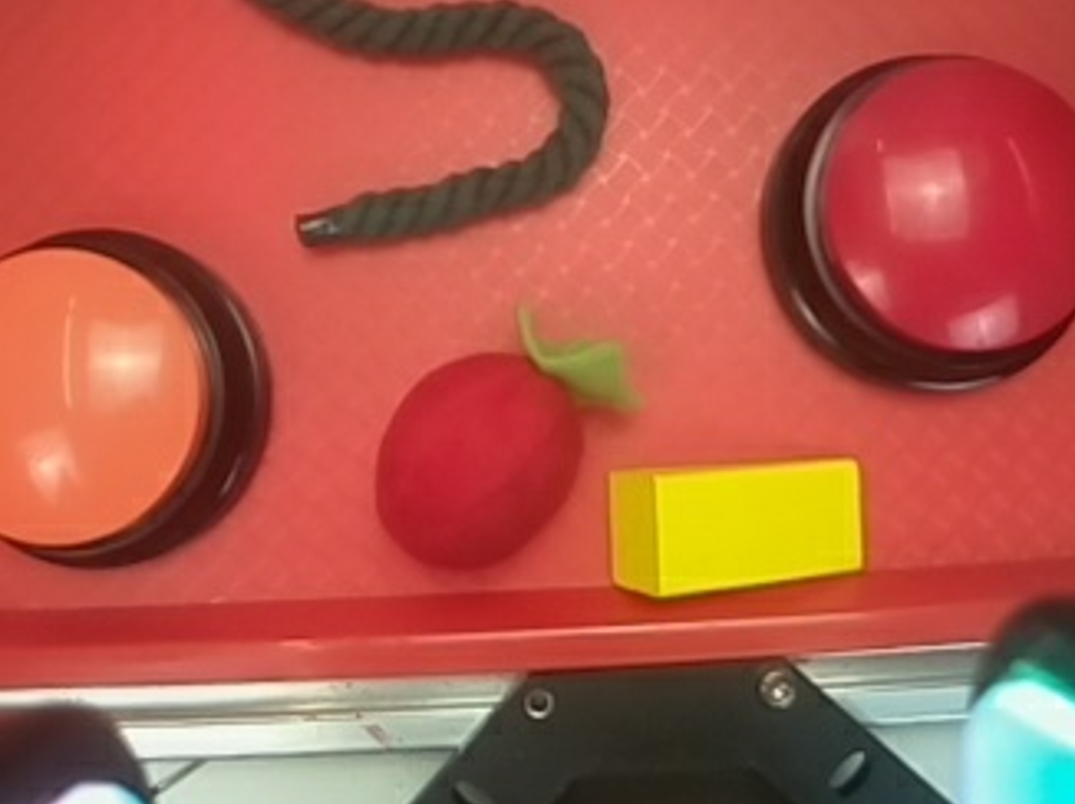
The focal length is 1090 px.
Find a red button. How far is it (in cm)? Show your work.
Location: (957, 202)
Edges: (932, 59), (985, 374)
Size in pixels = √((985 − 932)² + (374 − 59)²) = 319 px
Physical size ≈ 7.9 cm
Depth = focal length × physical size ÷ size in pixels = 1090 × 7.9 ÷ 319 = 27.0 cm
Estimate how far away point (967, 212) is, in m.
0.255
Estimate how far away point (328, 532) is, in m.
0.282
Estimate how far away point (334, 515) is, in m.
0.283
